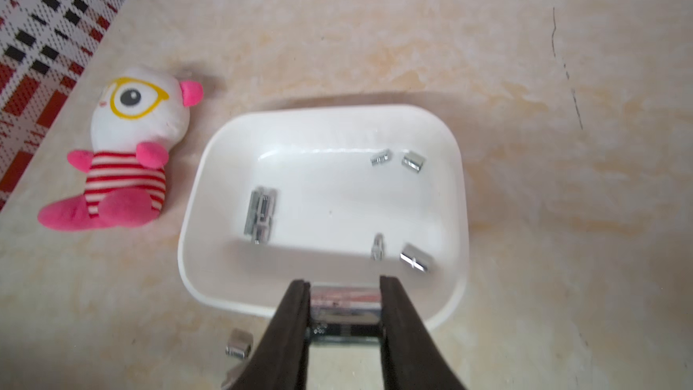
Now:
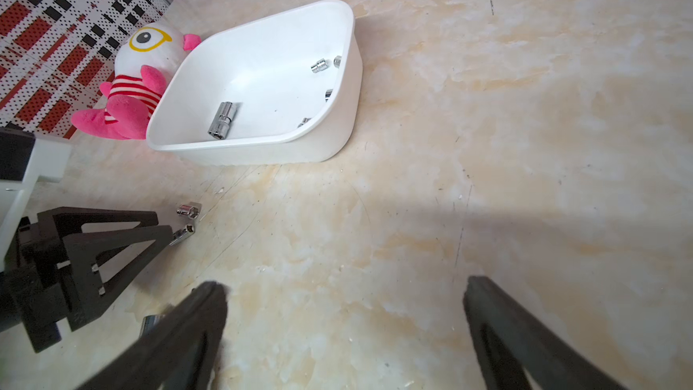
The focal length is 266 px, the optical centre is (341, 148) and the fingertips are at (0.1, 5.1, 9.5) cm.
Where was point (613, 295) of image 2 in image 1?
out of view
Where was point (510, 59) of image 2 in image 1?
[611, 196]
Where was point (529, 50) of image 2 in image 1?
[630, 187]
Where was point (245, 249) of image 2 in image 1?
out of view
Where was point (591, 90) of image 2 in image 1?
out of view
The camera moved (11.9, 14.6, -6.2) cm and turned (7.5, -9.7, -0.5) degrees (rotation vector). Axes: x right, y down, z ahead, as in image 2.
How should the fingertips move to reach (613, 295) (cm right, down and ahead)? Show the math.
Same point in image 1: out of view, so can't triangulate
Depth by eye ≈ 15.1 cm
Right of the camera ≈ 15.4 cm
Down from the camera ≈ 7.8 cm
Offset = (right, down, depth) - fingertips = (15.4, 7.8, 15.1) - (0.1, 5.1, 9.5) = (15.3, 2.7, 5.6) cm
Is that point where the fingertips would close? no
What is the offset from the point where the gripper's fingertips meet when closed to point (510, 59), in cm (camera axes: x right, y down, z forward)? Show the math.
Same point in image 1: (611, 196)
Lens distortion: small
Without the rotation = (611, 196) rotated by (-7.5, 9.7, 0.5) degrees = (737, 252)
Shift in x = 737 - 510 = 227 px
Pixels from centre = 737 - 341 = 396 px
Depth = (focal length * move right - pixels from centre * move ahead) / shift = (266 * 11.9 - 396 * (-6.2)) / 227 = (3165.4 - (-2455.2)) / 227 = 5620.6 / 227 = 24.8 cm
Right of the camera ≈ 15.8 cm
Down from the camera ≈ -7.7 cm
Offset = (right, down, depth) - fingertips = (15.8, -7.7, 24.8) - (0.1, 5.1, 9.5) = (15.7, -12.8, 15.3) cm
Is that point where the fingertips would close? no
